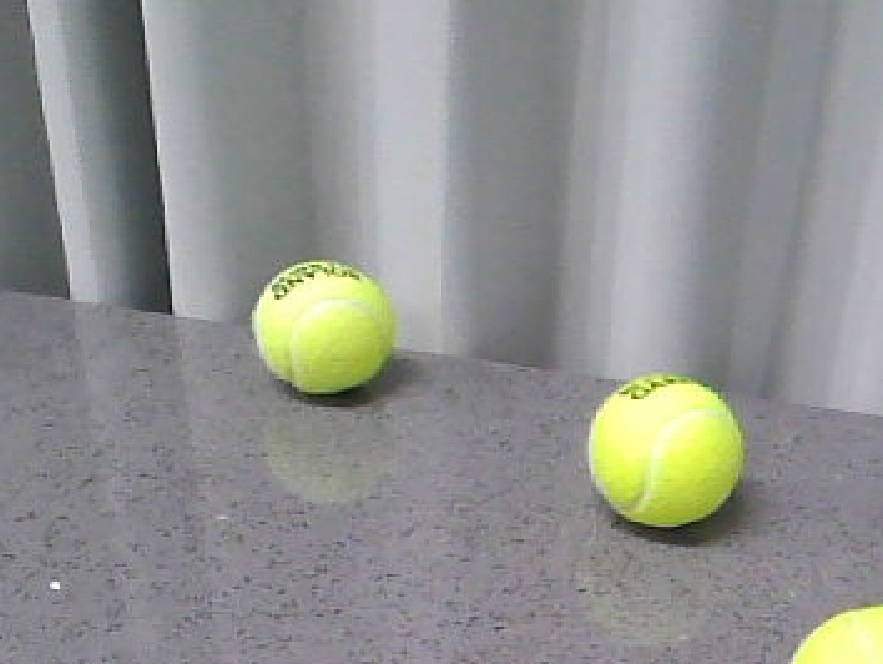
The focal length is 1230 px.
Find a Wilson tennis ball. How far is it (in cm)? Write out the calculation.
Position in the image: (320, 320)
Endpoints: (256, 343), (392, 309)
Apparent size = √((392 − 256)² + (343 − 309)²) = 140 px
Real size ≈ 6.9 cm
Distance = focal length × real size / apparent size = 1230 × 6.9 / 140 = 60.6 cm
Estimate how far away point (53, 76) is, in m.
0.663
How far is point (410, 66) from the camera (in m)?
0.625
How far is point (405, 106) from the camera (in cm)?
63.7
